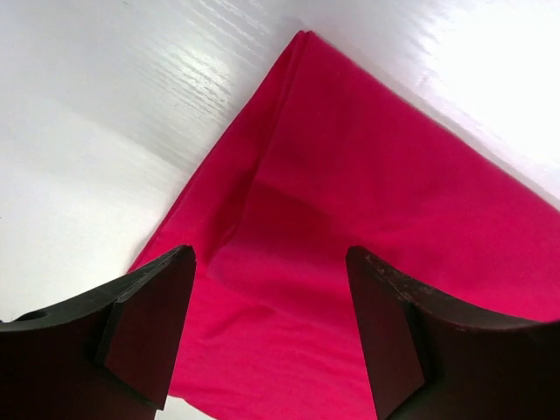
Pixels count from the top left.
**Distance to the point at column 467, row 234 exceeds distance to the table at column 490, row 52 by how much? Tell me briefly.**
About 4.6 centimeters further away.

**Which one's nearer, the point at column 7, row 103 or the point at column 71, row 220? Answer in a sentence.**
The point at column 7, row 103 is in front.

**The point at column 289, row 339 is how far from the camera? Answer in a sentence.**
It's about 23.5 centimeters away.

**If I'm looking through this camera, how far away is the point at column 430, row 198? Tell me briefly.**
About 15.6 centimeters.

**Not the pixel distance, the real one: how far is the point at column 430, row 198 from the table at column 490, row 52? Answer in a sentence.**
I get 6.2 centimeters.

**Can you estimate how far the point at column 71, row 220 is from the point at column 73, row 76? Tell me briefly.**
8.6 centimeters or so.

